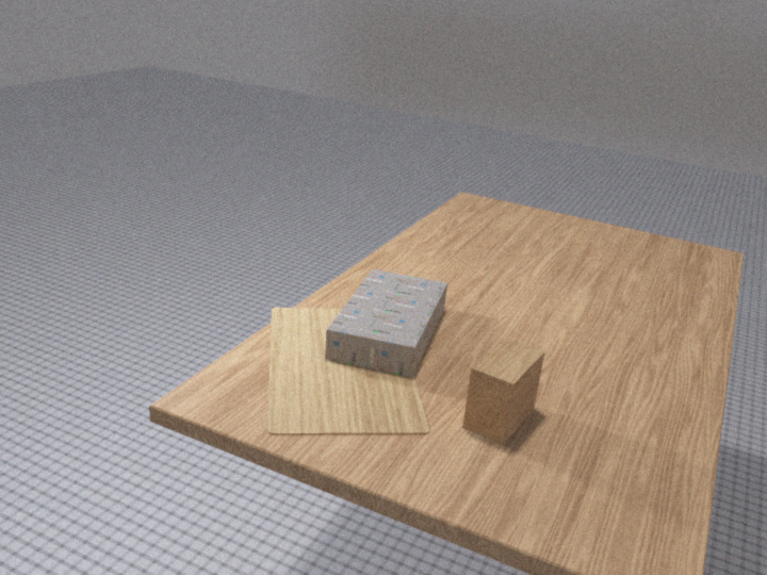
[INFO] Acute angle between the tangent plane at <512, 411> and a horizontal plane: 89°
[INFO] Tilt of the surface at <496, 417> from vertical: 0°
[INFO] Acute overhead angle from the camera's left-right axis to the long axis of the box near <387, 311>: 75°
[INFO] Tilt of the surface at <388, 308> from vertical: 90°
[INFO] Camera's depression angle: 25°
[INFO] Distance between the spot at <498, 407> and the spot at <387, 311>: 277 millimeters
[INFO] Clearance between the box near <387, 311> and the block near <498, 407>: 112 millimeters
